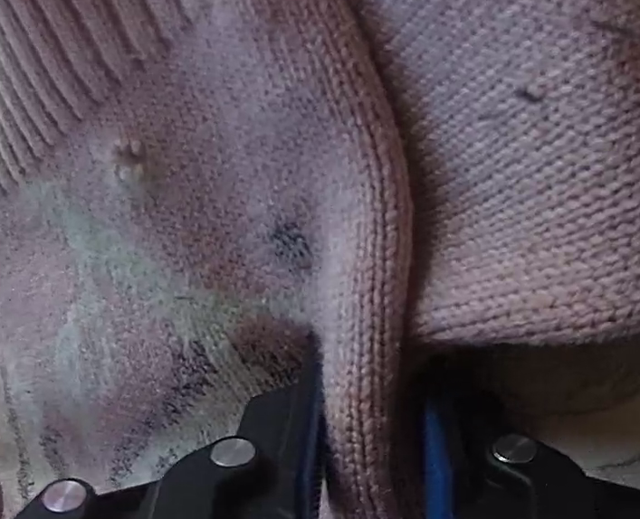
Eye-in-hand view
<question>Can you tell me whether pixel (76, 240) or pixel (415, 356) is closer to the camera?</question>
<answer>Pixel (415, 356).</answer>
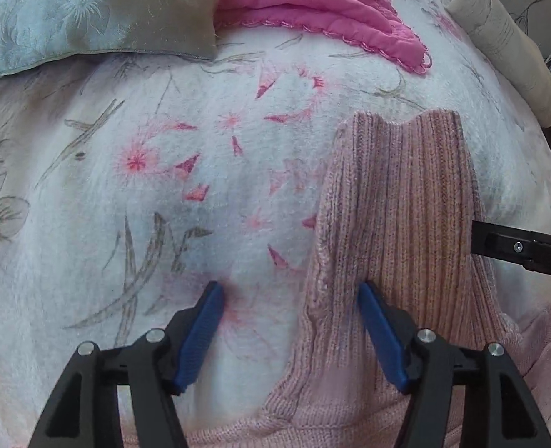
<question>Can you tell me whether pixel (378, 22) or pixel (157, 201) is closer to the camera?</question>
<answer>Pixel (157, 201).</answer>
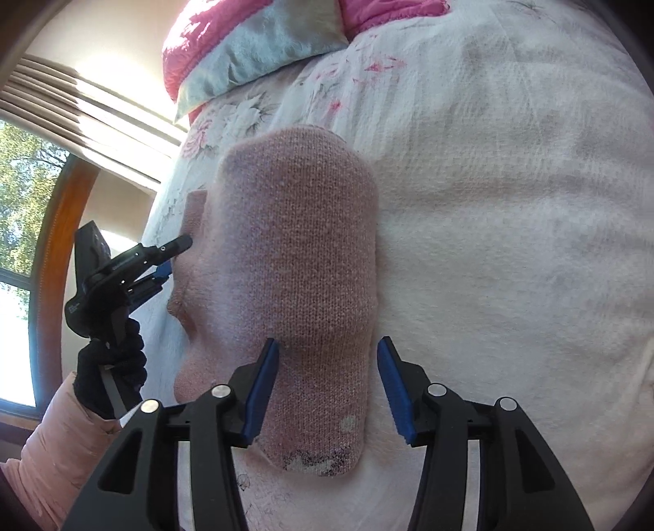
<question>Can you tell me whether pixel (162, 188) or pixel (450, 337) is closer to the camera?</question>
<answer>Pixel (450, 337).</answer>
